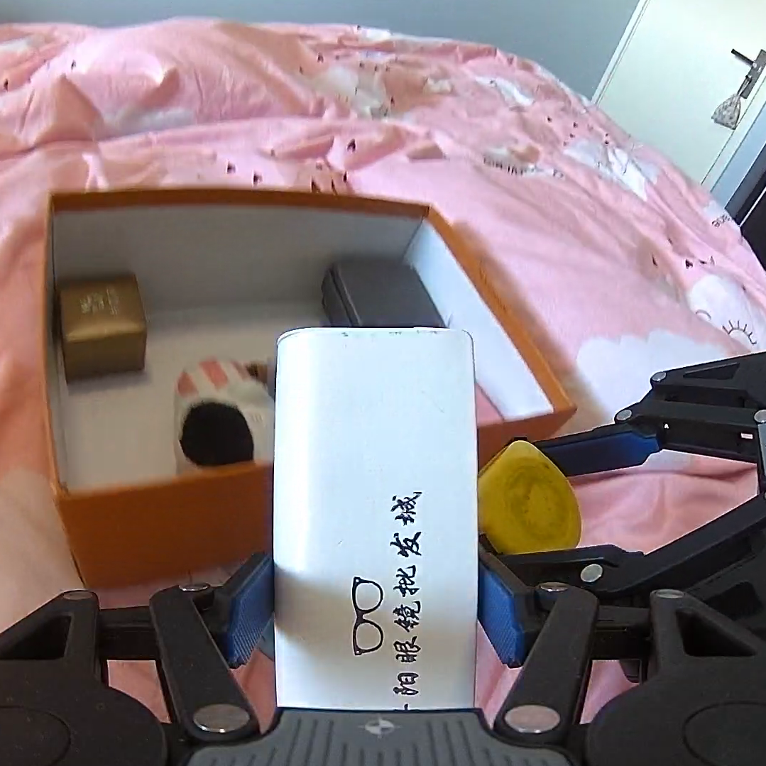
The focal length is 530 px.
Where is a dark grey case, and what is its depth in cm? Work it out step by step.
Location: (380, 297)
Edge pixels: (321, 291), (427, 291)
Span in pixels = 427 - 321 = 106 px
True span: about 8.6 cm
Depth = focal length * true span / span in pixels = 530 * 8.6 / 106 = 43.0 cm
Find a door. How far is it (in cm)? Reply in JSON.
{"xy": [732, 70], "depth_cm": 138.8}
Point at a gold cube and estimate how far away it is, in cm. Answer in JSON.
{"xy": [104, 326], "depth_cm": 30.2}
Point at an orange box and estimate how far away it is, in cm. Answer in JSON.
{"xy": [150, 524], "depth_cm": 20.9}
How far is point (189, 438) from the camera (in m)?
0.25
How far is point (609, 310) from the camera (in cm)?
37.1
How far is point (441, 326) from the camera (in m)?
0.40
